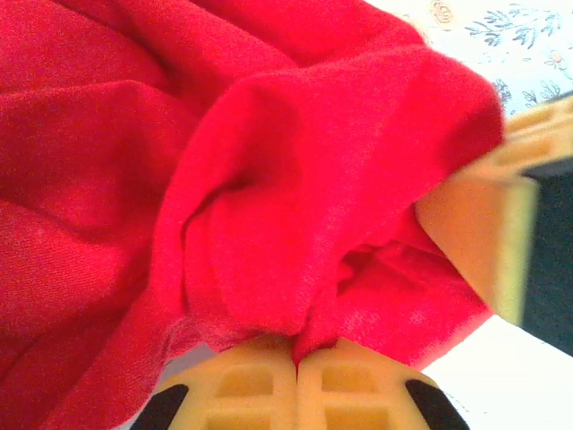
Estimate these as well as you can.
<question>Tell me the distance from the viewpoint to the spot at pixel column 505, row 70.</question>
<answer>23.5 cm</answer>
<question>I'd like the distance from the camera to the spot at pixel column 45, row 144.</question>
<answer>9.4 cm</answer>
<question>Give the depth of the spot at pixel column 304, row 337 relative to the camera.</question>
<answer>7.3 cm</answer>
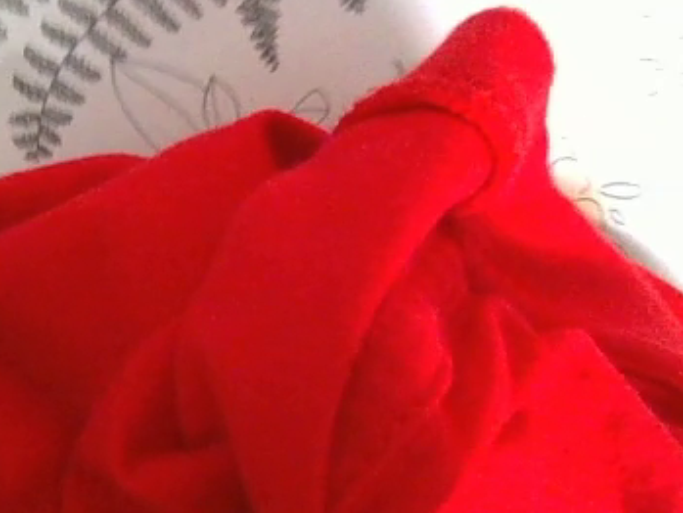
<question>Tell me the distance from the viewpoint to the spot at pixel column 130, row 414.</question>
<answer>9.7 cm</answer>
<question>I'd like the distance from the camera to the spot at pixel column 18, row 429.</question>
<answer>10.5 cm</answer>
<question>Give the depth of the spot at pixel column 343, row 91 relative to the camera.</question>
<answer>14.4 cm</answer>
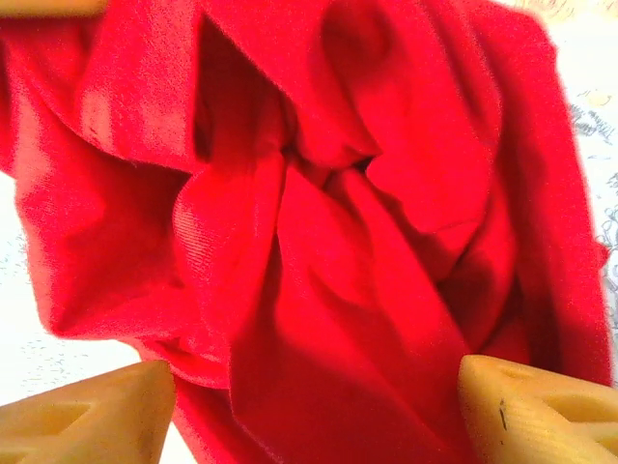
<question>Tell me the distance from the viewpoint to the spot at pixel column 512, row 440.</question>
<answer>7.1 cm</answer>
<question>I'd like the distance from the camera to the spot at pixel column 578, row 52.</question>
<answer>22.6 cm</answer>
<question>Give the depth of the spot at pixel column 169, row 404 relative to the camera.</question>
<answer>9.3 cm</answer>
